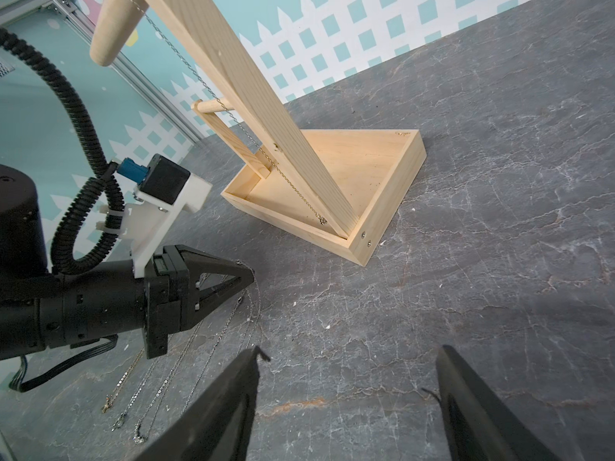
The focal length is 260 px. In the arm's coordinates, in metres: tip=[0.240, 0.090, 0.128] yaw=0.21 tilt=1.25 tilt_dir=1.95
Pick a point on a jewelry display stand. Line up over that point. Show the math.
Jewelry display stand: pixel (322, 183)
Spot straight below the gripper: (428, 420)
Offset right in the image: about -0.030 m
Offset up in the image: about 0.135 m
Image right, in the arm's axes = (cos(yaw), sin(yaw)) = (cos(0.21), sin(0.21)) = (0.978, 0.208)
Image up, in the arm's axes = (-sin(yaw), cos(yaw)) = (-0.208, 0.978)
Move = offset right * image right + offset up * image up = -0.030 * (0.978, 0.208) + 0.135 * (-0.208, 0.978) = (-0.057, 0.126) m
Goal = tip + move = (0.240, 0.090) + (-0.057, 0.126) = (0.183, 0.216) m
Length of the move = sqrt((-0.057)^2 + 0.126^2) = 0.138 m
Lined up already (within 0.02 m)? 0.138 >= 0.02, so no
